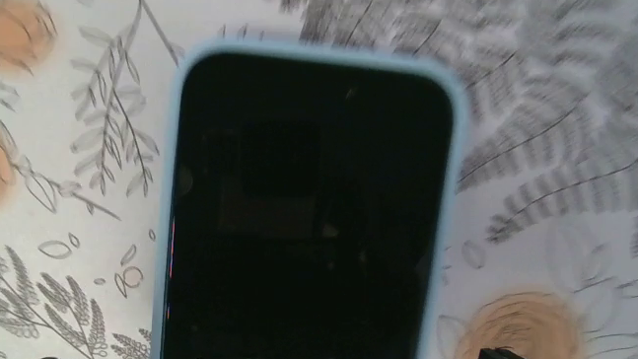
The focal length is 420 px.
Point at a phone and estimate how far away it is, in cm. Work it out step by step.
Position in the image: (317, 132)
Edge pixels: (160, 244), (436, 277)
Size in pixels = sqrt((436 - 160)^2 + (277 - 244)^2) = 278 px
Physical size: about 8.2 cm
Depth = focal length * physical size / size in pixels = 420 * 8.2 / 278 = 12.4 cm
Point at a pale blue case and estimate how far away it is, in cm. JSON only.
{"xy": [296, 51], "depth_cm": 11.4}
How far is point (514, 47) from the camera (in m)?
0.116
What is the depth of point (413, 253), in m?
0.124
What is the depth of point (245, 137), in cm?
11.7
